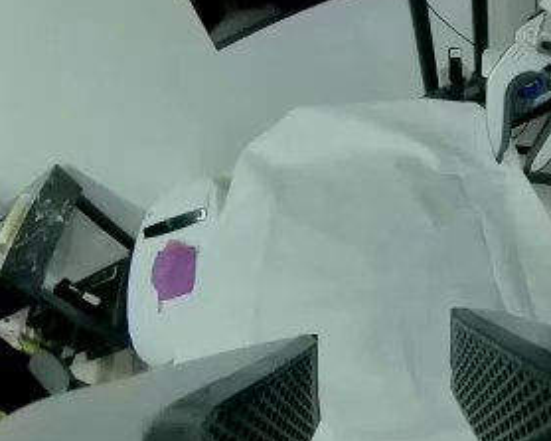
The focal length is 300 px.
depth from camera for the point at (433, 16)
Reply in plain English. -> I'd say 31.6 in.
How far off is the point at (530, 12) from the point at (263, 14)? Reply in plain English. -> approx 45.3 in
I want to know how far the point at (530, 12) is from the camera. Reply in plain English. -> Around 28.2 in.
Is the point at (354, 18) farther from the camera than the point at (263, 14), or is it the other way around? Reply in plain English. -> The point at (354, 18) is the more distant one.
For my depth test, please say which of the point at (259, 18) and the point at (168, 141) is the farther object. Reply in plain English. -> The point at (168, 141) is deeper.
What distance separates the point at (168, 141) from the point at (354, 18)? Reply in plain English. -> Somewhere around 31.1 in.
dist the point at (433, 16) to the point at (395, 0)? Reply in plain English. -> My estimate is 6.6 in.
